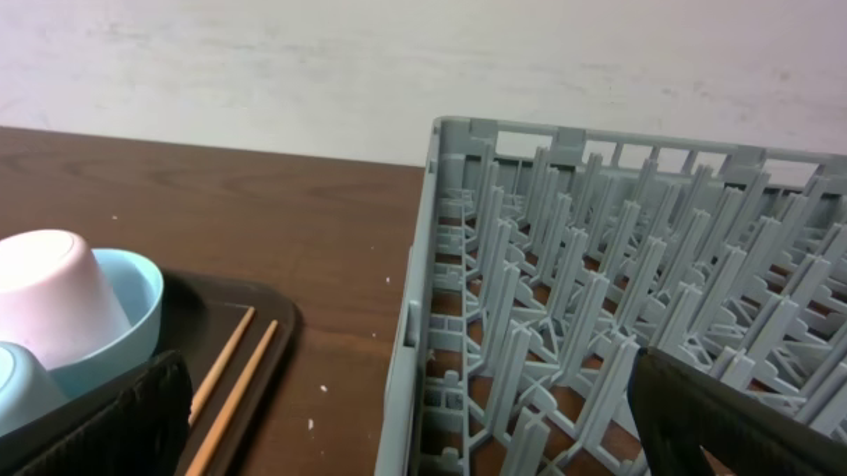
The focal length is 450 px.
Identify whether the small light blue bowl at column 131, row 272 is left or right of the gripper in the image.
I'm going with left.
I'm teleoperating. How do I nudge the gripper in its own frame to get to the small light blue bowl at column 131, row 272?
Move 0.189 metres to the left, 0.092 metres down and 0.200 metres forward.
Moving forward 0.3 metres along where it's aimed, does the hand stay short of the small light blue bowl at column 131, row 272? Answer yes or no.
no
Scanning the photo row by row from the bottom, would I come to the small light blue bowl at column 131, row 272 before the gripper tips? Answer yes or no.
No.
